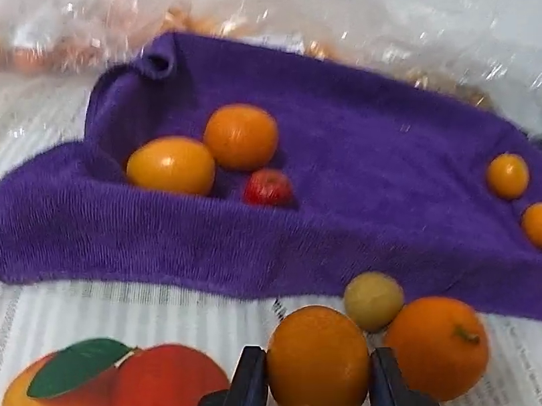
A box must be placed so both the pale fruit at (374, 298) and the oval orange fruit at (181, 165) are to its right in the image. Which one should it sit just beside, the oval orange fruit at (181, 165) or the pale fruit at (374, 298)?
The oval orange fruit.
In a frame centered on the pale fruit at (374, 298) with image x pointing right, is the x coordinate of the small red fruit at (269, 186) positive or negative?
Negative.
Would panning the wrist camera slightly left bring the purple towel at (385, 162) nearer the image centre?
No.
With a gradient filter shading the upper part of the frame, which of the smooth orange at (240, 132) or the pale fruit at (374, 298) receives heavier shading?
The smooth orange.
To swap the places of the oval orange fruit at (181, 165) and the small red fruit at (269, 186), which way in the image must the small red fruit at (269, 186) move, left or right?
Left.
